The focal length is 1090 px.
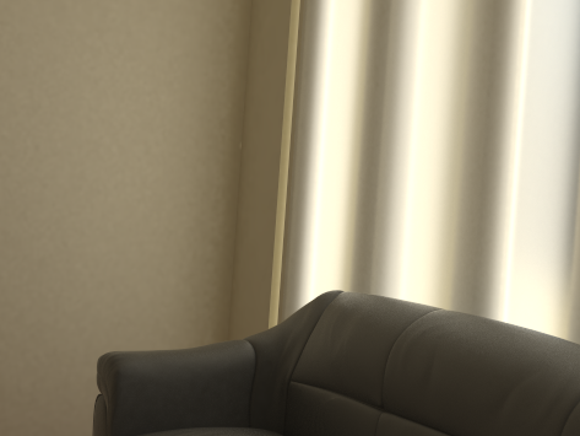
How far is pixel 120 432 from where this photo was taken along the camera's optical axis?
357cm

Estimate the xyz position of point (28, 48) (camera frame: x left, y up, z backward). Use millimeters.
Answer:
(1082, 700, -4405)

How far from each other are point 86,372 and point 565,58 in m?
2.49

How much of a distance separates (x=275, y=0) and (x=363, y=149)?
980mm

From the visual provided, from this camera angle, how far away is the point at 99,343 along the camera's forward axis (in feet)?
15.5

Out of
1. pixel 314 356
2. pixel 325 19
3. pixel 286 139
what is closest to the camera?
pixel 314 356

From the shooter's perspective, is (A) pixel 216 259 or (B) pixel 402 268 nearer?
(B) pixel 402 268

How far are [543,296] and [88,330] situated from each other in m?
2.11

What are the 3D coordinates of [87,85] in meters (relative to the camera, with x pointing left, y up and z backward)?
(0.86, 0.56, -4.57)

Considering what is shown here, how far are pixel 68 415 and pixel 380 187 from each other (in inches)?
68.1

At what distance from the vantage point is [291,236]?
459cm

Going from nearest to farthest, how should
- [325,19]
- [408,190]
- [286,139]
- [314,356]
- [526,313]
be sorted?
[526,313]
[314,356]
[408,190]
[325,19]
[286,139]

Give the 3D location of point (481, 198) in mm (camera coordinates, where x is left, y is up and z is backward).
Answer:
(-616, 67, -3607)

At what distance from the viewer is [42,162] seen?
4.50 metres

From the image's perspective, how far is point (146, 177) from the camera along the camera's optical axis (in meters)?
4.76

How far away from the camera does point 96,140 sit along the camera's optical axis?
461 cm

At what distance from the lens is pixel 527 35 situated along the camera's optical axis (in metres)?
3.43

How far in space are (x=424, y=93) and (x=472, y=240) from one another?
1.83ft

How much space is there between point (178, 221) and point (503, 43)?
6.17 feet

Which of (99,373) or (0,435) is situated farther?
(0,435)

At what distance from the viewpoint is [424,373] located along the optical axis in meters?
3.19

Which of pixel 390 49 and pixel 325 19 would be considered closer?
pixel 390 49

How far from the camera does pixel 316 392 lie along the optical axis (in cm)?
361
